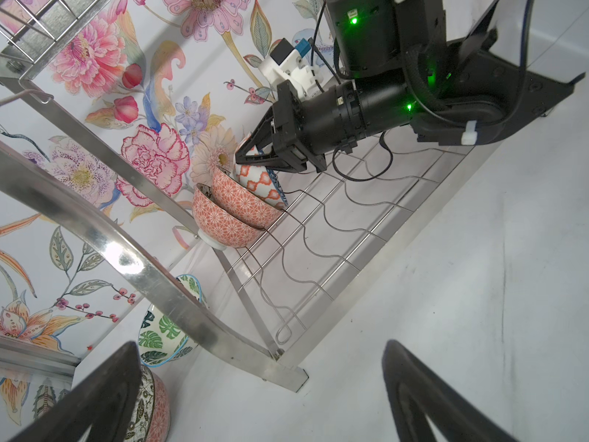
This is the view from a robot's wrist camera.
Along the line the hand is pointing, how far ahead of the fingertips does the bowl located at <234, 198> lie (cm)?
22.6
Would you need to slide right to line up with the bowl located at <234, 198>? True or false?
false
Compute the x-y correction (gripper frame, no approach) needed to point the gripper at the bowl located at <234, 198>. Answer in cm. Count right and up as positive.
[-3.5, -3.6]
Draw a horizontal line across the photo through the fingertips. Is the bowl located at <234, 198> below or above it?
above
